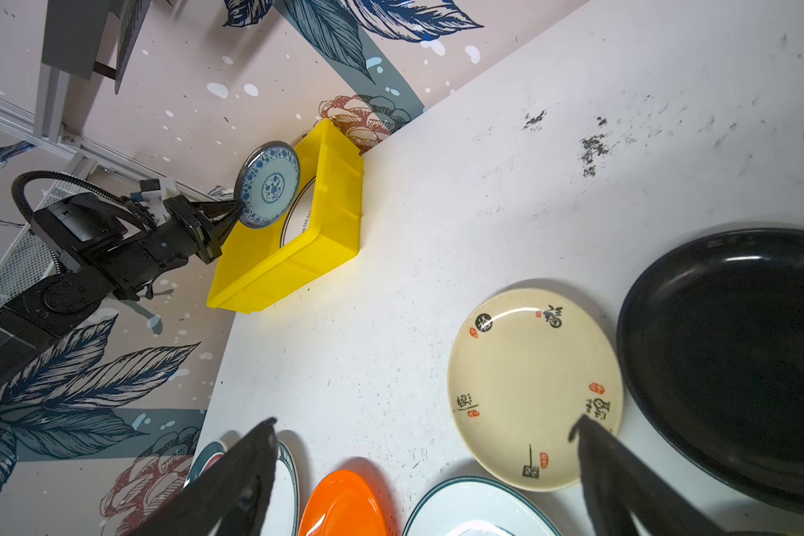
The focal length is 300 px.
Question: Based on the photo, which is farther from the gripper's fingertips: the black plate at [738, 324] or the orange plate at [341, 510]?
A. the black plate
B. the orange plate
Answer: B. the orange plate

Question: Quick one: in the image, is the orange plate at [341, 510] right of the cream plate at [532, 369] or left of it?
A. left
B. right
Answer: A. left

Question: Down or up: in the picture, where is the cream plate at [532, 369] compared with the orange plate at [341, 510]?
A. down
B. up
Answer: B. up

